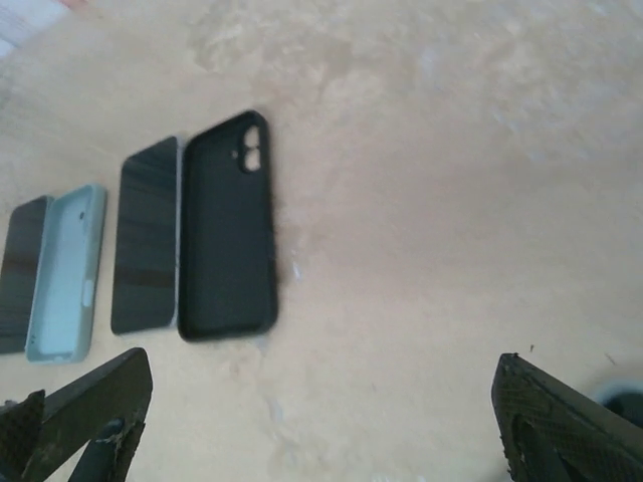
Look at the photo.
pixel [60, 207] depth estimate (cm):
37
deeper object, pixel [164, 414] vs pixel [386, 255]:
pixel [164, 414]
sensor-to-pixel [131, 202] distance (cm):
31
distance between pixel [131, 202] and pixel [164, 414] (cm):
16
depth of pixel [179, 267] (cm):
27
